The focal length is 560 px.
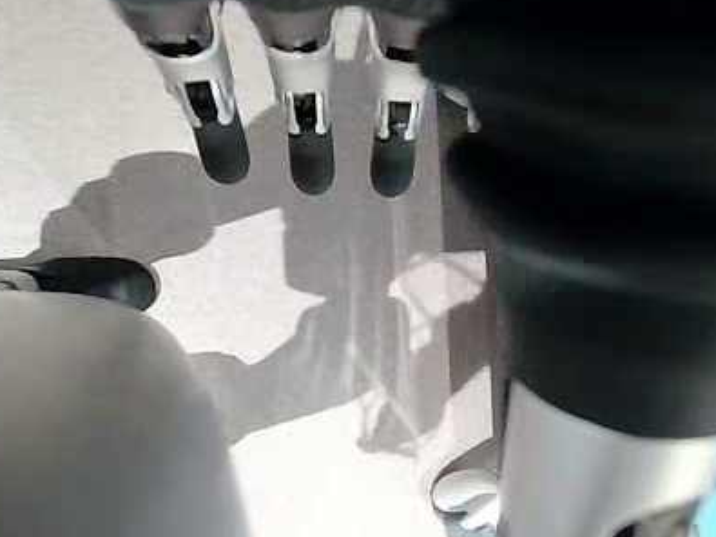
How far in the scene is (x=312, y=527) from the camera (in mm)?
693

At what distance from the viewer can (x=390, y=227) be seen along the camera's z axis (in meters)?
0.717

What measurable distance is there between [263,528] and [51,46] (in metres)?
0.593

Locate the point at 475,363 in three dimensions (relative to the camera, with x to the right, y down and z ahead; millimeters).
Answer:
(163, 134, 761)

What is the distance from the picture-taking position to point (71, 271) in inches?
21.89

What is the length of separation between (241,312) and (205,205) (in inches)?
5.12

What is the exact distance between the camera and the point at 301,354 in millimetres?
683

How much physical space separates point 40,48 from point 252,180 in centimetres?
24.1

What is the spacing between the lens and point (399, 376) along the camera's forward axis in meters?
0.726

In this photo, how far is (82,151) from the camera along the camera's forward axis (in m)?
0.599

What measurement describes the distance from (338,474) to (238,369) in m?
0.198

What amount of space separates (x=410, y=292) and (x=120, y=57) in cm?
42.3

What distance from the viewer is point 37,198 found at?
584mm

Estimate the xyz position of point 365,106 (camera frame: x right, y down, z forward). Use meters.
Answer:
(0.007, -0.193, 0.700)

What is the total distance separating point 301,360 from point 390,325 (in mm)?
127

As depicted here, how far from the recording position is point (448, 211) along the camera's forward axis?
74.2cm

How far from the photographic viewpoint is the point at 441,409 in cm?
74.8

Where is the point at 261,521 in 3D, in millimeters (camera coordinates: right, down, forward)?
(-124, 324, 670)
